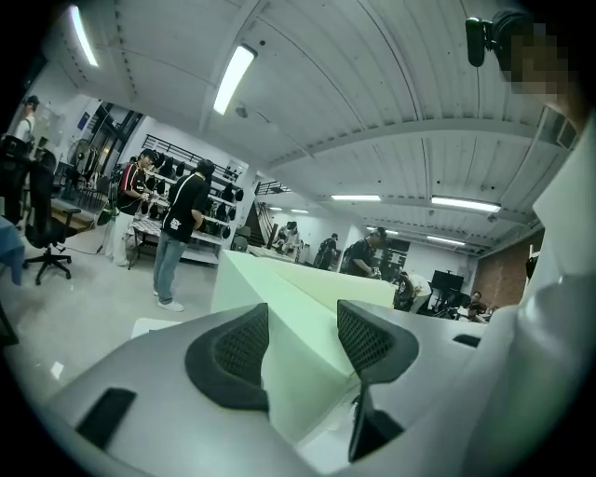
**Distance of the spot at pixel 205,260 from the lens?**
255.3cm

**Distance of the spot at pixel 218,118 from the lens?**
210.3cm

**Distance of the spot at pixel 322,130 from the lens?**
194.0cm

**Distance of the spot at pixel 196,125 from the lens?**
226.6cm

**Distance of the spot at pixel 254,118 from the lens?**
200.6cm

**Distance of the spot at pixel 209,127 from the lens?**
242.0cm

